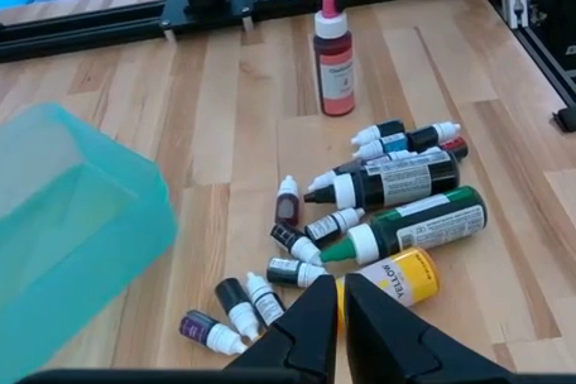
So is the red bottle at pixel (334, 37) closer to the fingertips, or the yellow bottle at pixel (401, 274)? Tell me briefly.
Should be the yellow bottle.
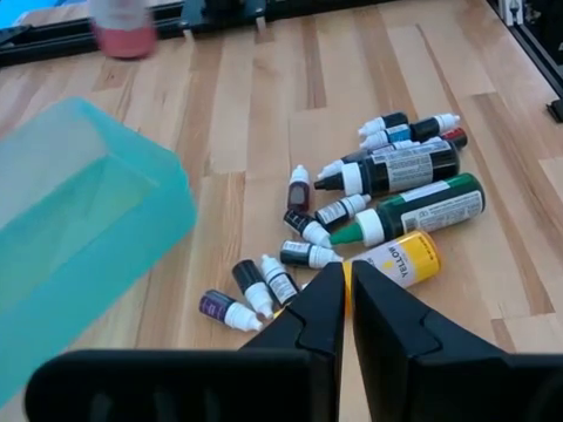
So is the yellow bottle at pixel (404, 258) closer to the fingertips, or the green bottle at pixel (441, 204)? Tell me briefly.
Should be the yellow bottle.
